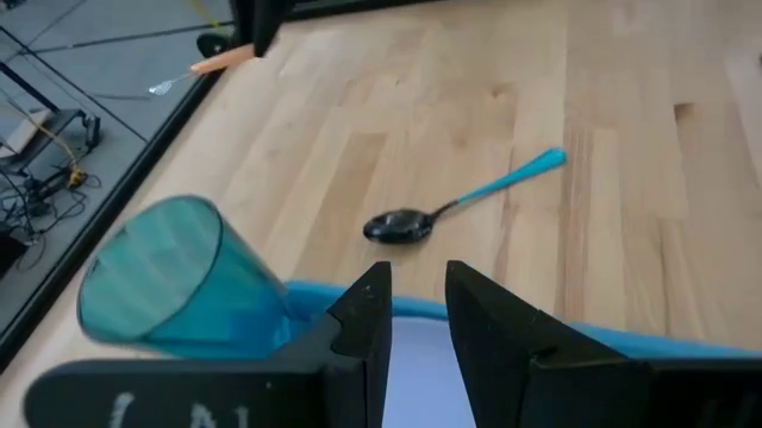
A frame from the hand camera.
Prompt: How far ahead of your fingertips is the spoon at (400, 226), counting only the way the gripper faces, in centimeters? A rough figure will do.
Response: roughly 23 centimeters

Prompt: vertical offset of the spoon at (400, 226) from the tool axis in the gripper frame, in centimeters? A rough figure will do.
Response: down: 7 centimeters

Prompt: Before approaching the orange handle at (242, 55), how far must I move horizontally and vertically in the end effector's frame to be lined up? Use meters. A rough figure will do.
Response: left: 0.15 meters; up: 0.08 meters

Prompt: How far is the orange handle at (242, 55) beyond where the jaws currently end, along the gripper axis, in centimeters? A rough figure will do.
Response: roughly 32 centimeters

